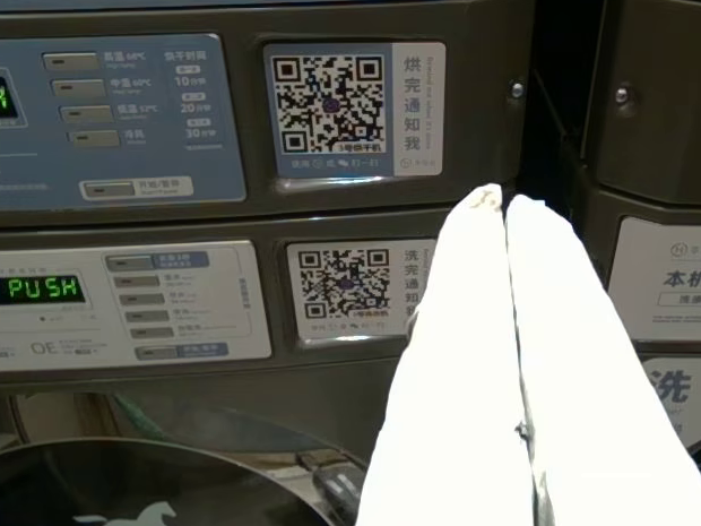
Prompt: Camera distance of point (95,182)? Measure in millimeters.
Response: 455 mm.

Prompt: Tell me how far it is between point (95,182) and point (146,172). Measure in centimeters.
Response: 3.1 cm.

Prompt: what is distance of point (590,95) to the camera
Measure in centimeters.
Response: 46.2 cm.

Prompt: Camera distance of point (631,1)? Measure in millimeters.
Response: 407 mm.

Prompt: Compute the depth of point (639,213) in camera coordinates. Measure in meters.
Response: 0.476 m.

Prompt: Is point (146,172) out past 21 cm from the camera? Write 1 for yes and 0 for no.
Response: 1

